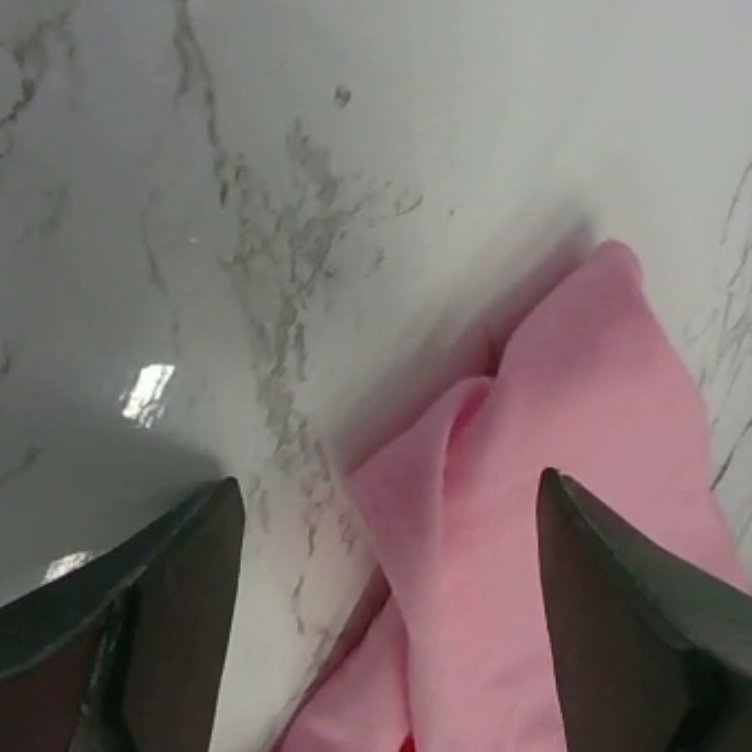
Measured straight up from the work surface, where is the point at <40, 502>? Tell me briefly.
It's 0 in up.
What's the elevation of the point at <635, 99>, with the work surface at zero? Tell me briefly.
It's 0 in up.
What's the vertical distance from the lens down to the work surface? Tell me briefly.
The camera is at 4 in.
